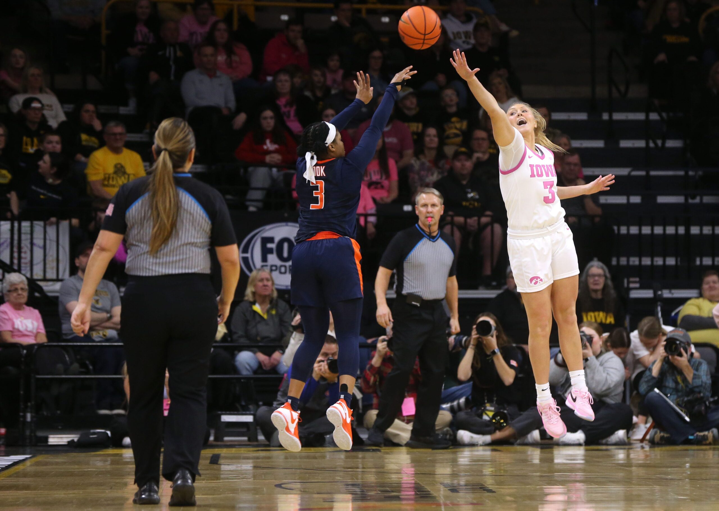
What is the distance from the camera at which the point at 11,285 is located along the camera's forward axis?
61.4ft

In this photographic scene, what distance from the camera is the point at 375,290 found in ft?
57.3

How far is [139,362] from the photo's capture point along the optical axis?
9656 millimetres

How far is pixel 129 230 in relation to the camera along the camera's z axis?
32.0ft

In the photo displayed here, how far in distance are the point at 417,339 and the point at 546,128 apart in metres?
7.14

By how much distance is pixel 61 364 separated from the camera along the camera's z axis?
1836 centimetres

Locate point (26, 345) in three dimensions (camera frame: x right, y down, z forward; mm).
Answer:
(-3189, 859, 17812)

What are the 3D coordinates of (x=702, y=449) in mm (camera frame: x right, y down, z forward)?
(3003, 1699, 16297)

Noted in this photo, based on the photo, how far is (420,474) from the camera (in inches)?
489

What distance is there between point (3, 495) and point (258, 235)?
1156cm

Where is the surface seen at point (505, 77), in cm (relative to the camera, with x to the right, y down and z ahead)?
(215, -263, 2733)

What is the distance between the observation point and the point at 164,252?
31.4 feet

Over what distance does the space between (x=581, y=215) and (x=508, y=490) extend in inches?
460

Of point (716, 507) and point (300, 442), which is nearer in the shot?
point (716, 507)

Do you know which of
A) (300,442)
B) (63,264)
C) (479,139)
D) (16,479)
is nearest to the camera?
(16,479)

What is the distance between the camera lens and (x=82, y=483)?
11516 mm

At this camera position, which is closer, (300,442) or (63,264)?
(300,442)

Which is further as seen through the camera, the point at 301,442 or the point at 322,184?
the point at 301,442

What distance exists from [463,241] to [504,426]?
547 cm

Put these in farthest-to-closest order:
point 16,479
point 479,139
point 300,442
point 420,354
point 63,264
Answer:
1. point 479,139
2. point 63,264
3. point 420,354
4. point 300,442
5. point 16,479

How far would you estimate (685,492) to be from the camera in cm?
1066

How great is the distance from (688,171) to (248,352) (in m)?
9.52

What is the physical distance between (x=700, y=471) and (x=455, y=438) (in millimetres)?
5868
